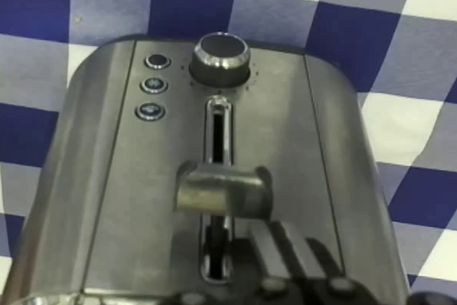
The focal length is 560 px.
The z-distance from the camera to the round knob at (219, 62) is 23.6 cm.
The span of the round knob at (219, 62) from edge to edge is 2.4 cm.
